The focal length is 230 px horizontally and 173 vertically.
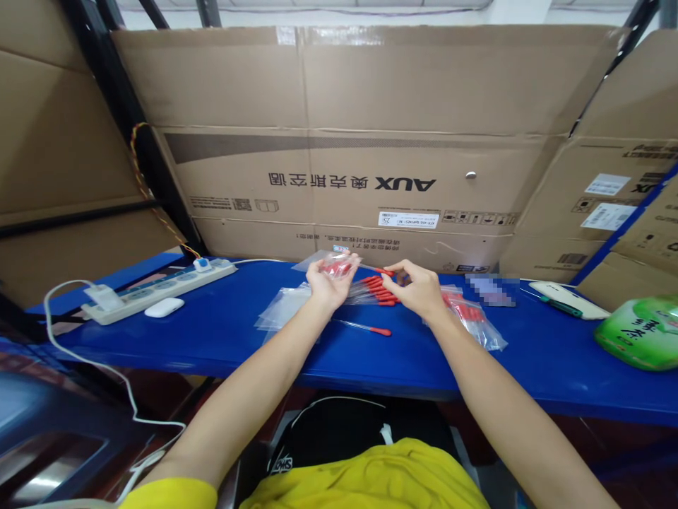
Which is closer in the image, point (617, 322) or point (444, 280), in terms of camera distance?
point (617, 322)

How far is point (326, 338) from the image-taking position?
0.45 metres

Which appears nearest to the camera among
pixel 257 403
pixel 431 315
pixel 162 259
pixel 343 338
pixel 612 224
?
pixel 257 403

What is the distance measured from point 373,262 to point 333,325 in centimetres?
28.8

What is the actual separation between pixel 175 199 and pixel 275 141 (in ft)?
1.15

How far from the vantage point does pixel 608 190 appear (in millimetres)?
456

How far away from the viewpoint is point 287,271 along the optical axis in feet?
2.38

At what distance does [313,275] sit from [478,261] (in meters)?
0.49

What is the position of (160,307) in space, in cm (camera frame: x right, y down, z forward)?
(-36.0, 14.4, 48.8)

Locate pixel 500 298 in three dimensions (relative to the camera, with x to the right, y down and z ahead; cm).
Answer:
(40.6, 14.5, 53.0)

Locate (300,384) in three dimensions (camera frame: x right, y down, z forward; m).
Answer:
(-0.076, 0.346, 0.457)

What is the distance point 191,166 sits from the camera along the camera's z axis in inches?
22.82

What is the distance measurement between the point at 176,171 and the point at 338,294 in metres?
0.57

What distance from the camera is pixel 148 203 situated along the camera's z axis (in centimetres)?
60.6

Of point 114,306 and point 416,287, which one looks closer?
point 416,287

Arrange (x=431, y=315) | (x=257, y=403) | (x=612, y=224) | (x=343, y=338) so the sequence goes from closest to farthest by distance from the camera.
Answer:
(x=257, y=403) < (x=431, y=315) < (x=343, y=338) < (x=612, y=224)

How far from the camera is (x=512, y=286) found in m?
0.58

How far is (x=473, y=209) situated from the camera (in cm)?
51.5

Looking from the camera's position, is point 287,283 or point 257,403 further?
point 287,283

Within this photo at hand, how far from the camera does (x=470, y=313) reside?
0.45 m

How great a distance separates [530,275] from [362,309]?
532mm

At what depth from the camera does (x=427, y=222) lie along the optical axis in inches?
21.60

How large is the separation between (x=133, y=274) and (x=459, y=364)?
2.508 ft
